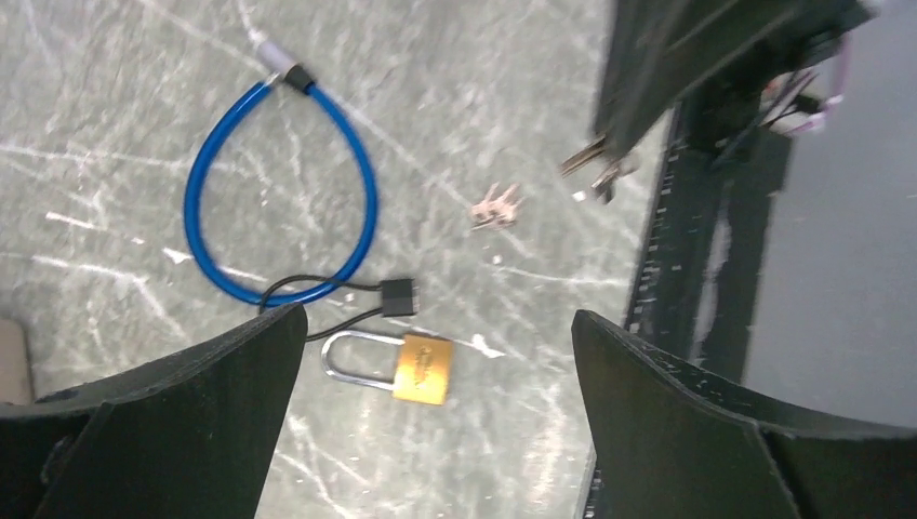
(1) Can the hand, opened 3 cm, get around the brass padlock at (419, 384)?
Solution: No.
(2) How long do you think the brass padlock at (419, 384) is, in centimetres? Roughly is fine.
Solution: Around 12 cm.
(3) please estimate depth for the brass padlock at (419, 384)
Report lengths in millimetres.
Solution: Around 412 mm.
